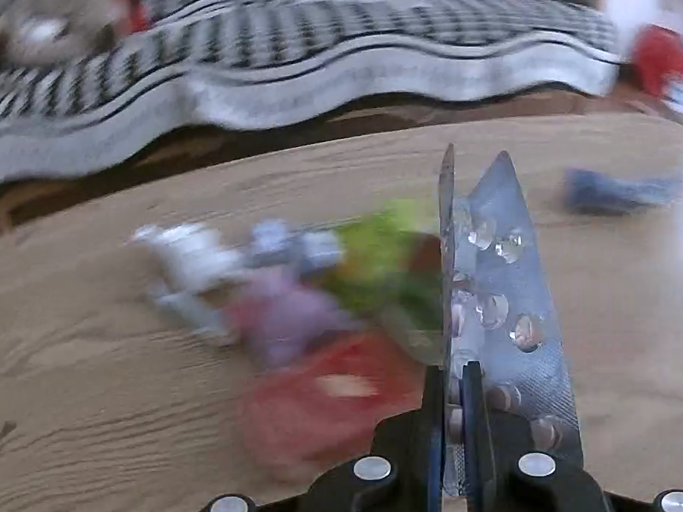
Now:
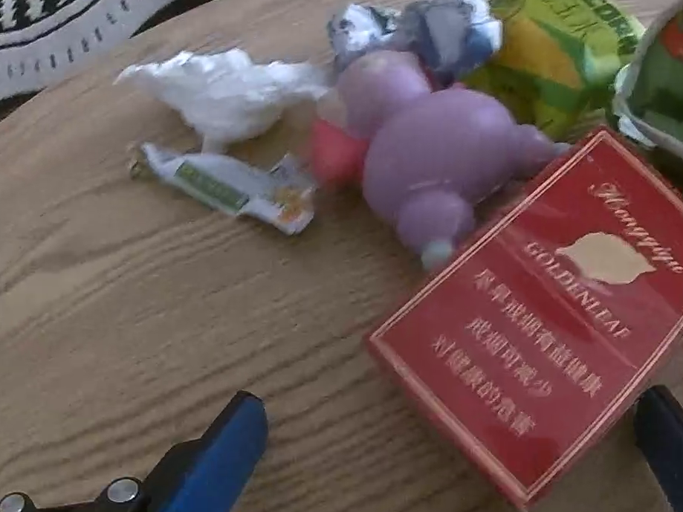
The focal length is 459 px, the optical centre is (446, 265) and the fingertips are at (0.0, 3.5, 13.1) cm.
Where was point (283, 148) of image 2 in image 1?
[227, 301]
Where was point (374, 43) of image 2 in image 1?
[283, 247]
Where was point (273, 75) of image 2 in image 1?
[224, 260]
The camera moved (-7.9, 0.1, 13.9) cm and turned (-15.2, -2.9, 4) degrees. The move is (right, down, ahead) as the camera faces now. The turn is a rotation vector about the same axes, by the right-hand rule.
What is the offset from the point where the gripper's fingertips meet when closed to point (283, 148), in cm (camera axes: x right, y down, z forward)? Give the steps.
Match in image 1: (227, 301)
Lens distortion: too large to triangulate
Depth by eye ≈ 17.2 cm
Right of the camera ≈ -6.6 cm
Down from the camera ≈ -4.7 cm
From the fingertips = (right, down, depth) - fingertips = (-6.6, -4.7, 17.2) - (0.0, 3.5, 13.1) = (-6.6, -8.2, 4.1) cm
Between the fingers? no
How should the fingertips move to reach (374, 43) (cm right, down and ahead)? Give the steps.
Match in image 1: (283, 247)
Lens distortion: too large to triangulate
Depth by eye ≈ 15.2 cm
Right of the camera ≈ -2.6 cm
Down from the camera ≈ -8.1 cm
From the fingertips = (right, down, depth) - fingertips = (-2.6, -8.1, 15.2) - (0.0, 3.5, 13.1) = (-2.6, -11.6, 2.1) cm
Between the fingers? no
